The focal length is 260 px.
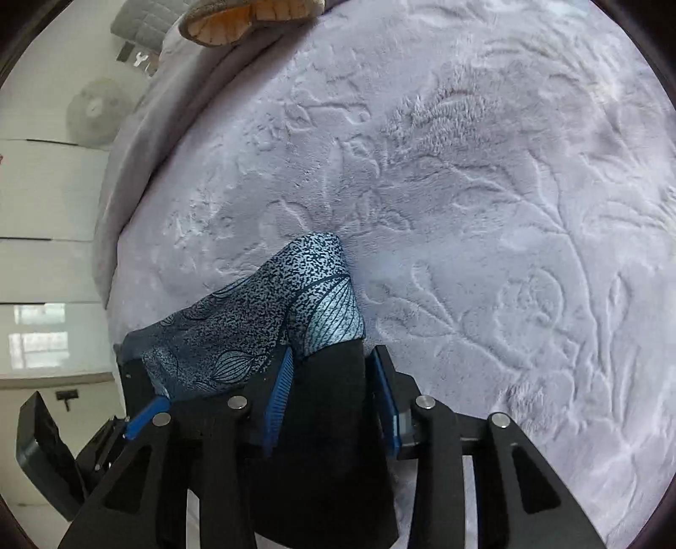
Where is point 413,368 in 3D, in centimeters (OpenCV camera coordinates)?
(3.1, 3.1, 9.3)

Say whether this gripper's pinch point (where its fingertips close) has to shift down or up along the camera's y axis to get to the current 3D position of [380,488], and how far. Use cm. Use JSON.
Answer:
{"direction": "down", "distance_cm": 4.0}

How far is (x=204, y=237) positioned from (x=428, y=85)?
161 millimetres

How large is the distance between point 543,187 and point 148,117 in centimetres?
35.7

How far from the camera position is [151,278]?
22.6 cm

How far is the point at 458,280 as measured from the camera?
81mm

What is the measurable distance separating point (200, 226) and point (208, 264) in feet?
0.108

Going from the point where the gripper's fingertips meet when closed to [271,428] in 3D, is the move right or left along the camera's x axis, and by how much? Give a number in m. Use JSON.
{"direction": "left", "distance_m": 0.019}

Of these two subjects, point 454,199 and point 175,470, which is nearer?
point 175,470

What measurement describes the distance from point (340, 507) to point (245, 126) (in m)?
0.216

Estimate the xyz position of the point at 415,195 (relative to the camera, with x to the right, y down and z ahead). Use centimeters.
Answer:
(3.1, -3.4, 8.8)

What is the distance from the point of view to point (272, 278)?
4.78 inches

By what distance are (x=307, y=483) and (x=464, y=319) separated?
84mm

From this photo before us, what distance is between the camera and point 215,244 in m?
0.152

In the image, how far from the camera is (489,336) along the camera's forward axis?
0.074 m

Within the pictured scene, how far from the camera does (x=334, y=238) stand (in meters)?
0.113

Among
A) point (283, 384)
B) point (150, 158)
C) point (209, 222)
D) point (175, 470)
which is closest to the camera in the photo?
point (175, 470)

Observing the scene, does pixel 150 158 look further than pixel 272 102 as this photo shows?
Yes

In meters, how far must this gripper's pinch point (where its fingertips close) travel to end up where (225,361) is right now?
0.064

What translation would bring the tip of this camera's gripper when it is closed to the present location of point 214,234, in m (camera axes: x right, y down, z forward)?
(-0.077, -0.070, 0.024)

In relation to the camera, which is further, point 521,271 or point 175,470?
point 521,271

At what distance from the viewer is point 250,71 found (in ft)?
0.529

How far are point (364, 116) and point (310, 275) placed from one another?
0.077 meters

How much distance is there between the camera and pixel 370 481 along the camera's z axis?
0.077 meters

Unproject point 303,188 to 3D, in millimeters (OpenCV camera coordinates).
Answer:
(-13, -46, 115)

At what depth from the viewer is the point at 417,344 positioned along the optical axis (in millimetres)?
92

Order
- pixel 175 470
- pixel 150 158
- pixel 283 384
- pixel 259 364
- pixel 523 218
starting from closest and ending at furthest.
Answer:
pixel 175 470 < pixel 523 218 < pixel 283 384 < pixel 259 364 < pixel 150 158
